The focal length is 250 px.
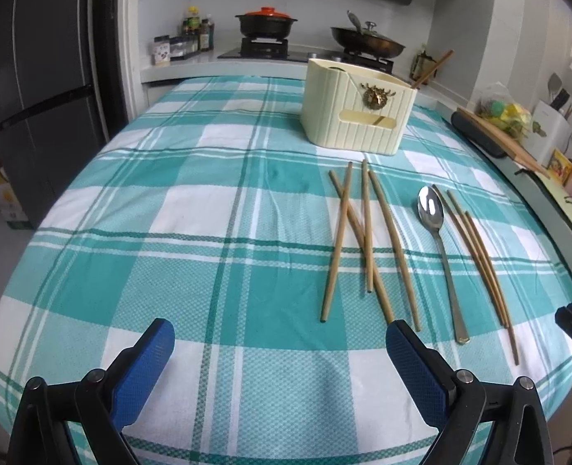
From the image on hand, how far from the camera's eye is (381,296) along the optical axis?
0.191 m

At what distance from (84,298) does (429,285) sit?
304 millimetres

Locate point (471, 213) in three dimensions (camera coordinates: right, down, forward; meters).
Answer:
(0.279, -0.034, 0.310)

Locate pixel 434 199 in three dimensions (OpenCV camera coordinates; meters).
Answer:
(0.182, -0.043, 0.275)

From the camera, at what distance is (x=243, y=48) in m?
0.779

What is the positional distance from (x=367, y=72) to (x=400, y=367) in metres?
0.469

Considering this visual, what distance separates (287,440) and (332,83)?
37.6 centimetres

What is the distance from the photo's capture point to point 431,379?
0.064 m

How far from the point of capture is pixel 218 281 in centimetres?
18.9

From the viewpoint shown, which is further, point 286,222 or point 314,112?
point 314,112

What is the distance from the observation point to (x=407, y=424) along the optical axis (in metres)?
0.118

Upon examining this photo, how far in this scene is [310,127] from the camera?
36.9 cm

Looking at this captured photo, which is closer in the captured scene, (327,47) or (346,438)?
(346,438)

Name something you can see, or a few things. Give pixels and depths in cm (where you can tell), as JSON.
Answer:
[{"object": "cream utensil holder", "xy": [357, 107], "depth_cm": 32.3}, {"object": "dark fridge", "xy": [45, 79]}, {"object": "steel spoon", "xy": [431, 210], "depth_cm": 26.8}]

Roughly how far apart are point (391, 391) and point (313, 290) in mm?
98

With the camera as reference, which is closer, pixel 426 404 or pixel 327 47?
pixel 426 404

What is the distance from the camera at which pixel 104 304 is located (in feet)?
0.515

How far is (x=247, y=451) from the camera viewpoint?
0.340 ft
